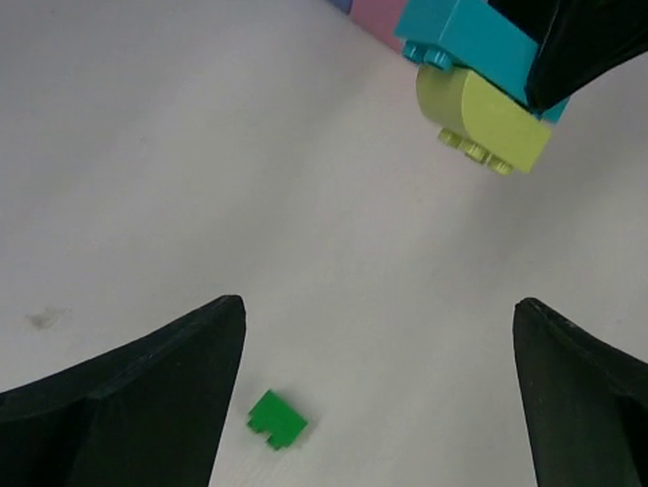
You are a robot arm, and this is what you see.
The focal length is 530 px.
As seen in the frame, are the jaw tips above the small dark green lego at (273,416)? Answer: Yes.
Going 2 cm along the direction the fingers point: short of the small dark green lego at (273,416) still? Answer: yes
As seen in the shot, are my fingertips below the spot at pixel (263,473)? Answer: No.
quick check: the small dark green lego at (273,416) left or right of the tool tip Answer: Pretty sure it's left.
